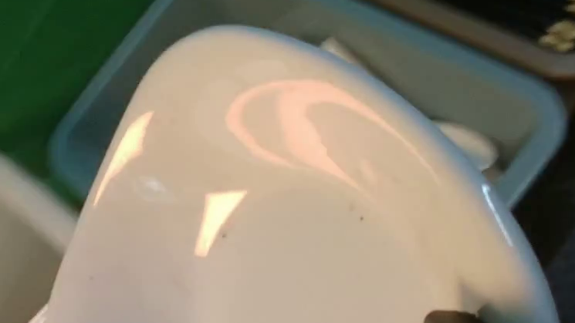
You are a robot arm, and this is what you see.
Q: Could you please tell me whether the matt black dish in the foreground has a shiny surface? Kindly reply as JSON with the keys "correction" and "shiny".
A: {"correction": "The dish in the foreground is white and glossy, not matt black.", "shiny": true}
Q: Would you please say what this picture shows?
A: A glossy white dish with warm light reflecting off it is seen close up, above a blue-grey plastic tub.
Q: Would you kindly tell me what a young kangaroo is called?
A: A joey.
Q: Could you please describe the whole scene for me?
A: A shiny white dish with rounded corners fills much of the view, with orange-tinted reflections and a few small dark specks on it. Behind it is a blurred blue-grey tub holding some whitish items. There is a green area at the upper left and a dark area at the right.
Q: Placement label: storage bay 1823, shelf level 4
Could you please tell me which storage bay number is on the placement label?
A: The storage bay number is 1823.
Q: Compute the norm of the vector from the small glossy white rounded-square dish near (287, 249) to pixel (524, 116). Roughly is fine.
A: about 302 millimetres
